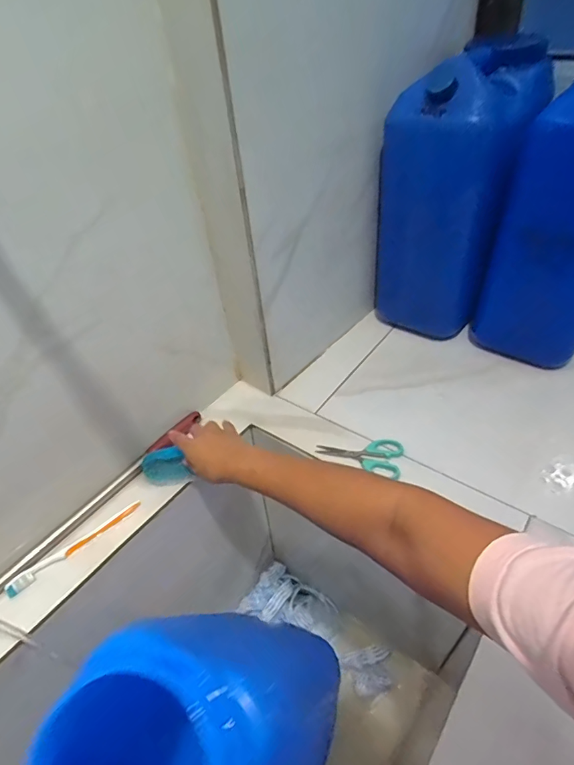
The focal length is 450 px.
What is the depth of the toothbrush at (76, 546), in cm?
58.5
